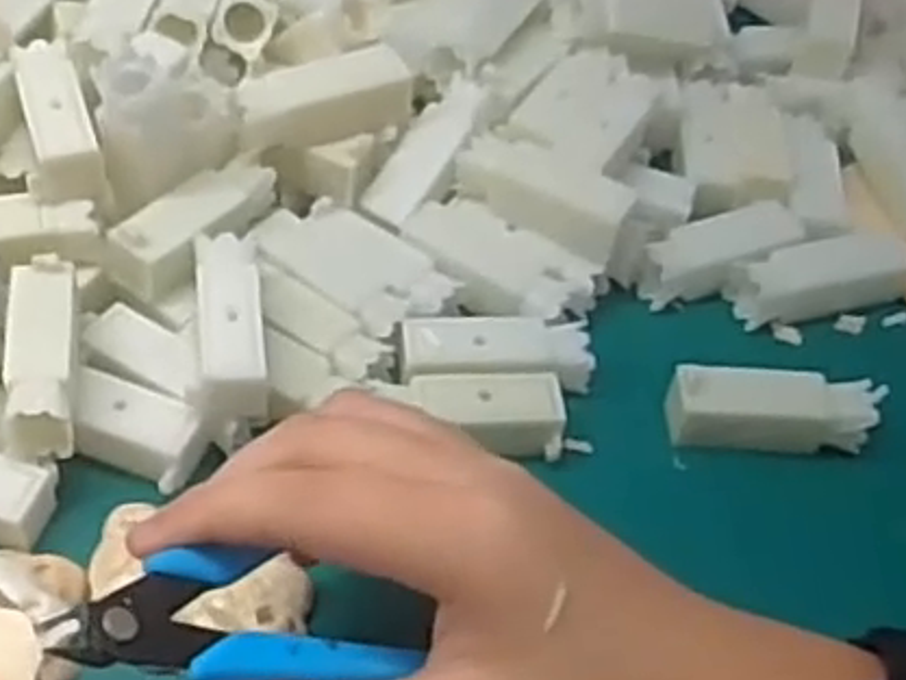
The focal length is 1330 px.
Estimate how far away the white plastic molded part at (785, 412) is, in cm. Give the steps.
Endpoints: (664, 405), (880, 418)
Real size ≈ 6.9 cm
Apparent size = √((880 − 664)² + (418 − 405)²) = 216 px
Depth = focal length × real size / apparent size = 1330 × 6.9 / 216 = 42.5 cm
